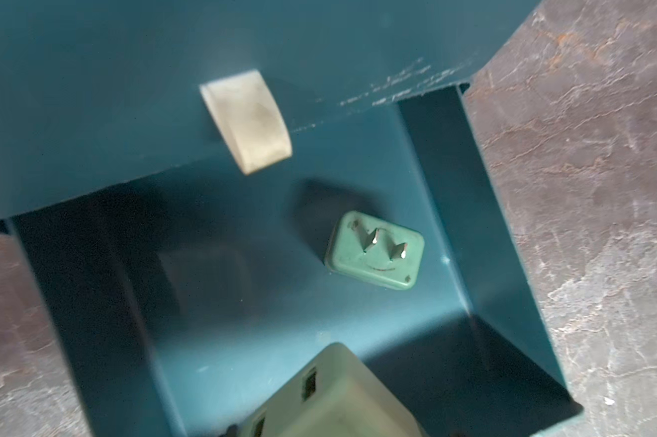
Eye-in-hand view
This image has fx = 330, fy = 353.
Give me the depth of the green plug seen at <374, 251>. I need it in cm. About 14.9 cm
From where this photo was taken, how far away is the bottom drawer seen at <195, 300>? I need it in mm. About 184 mm
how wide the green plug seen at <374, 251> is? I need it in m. About 0.027 m
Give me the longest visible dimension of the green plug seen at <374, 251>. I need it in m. About 0.043 m
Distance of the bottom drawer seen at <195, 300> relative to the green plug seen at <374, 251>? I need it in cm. About 10.4 cm
